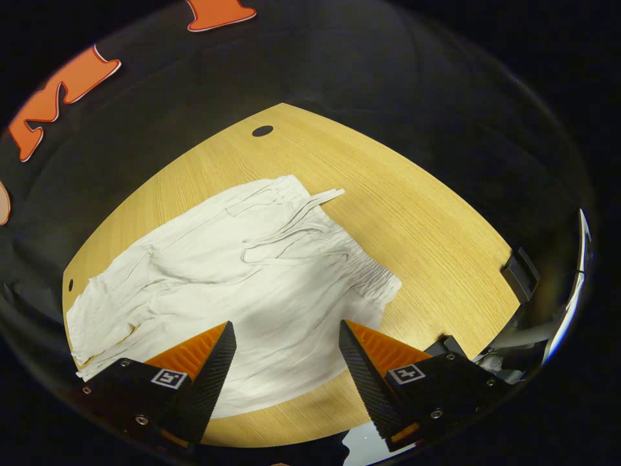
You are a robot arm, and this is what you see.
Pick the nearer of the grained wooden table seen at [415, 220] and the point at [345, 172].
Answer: The grained wooden table seen at [415, 220].
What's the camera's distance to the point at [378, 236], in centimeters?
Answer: 25.7 centimeters.
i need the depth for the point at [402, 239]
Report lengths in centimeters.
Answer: 24.8 centimeters.
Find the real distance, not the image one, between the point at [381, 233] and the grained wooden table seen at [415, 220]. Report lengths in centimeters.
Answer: 5.3 centimeters.
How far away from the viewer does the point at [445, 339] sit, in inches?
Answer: 6.7 inches.
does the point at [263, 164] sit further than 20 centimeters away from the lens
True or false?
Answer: True.
